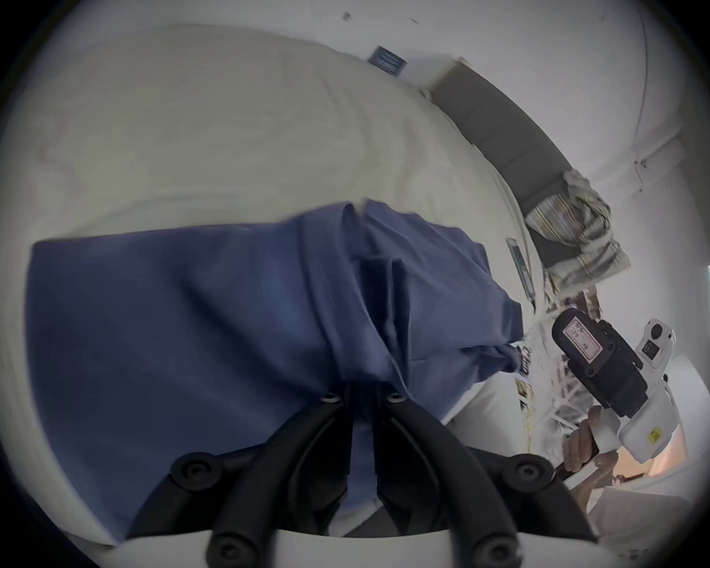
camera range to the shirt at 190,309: 9.9 centimetres
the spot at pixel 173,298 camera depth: 9.5 centimetres
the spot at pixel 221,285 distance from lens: 10.7 centimetres
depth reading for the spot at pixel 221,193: 13.1 centimetres
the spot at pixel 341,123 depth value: 24.4 centimetres
